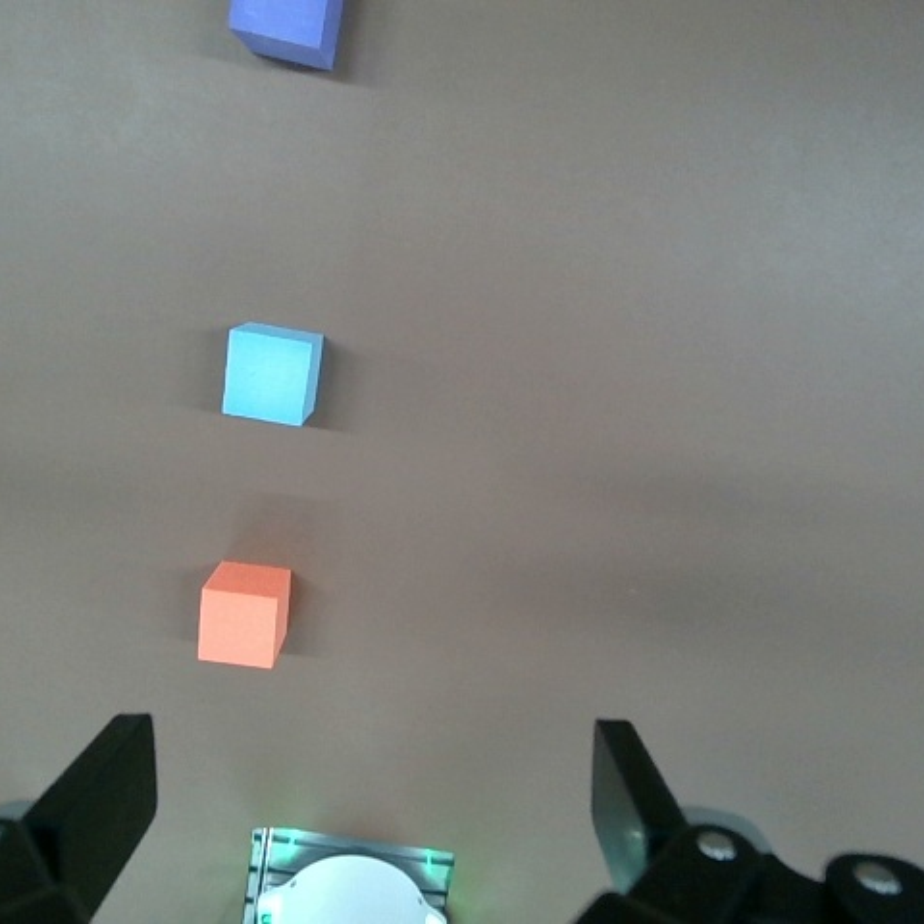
(1) How far away from the viewer does the orange block at [243, 611] sit?
(a) 58.2 cm (b) 15.0 cm (c) 114.5 cm (d) 29.6 cm
Solution: a
(2) Would a 3.1 cm slot accommodate the blue block at [274, 364] widthwise?
(a) No (b) Yes
Solution: a
(3) Calculate the distance from the blue block at [274, 364] to the orange block at [243, 611].
(a) 28.3 cm (b) 19.5 cm (c) 13.5 cm (d) 40.9 cm
Solution: b
(4) Looking at the picture, what's the actual width of the orange block at [243, 611]?
(a) 2.7 cm (b) 4.3 cm (c) 6.8 cm (d) 1.7 cm
Solution: c
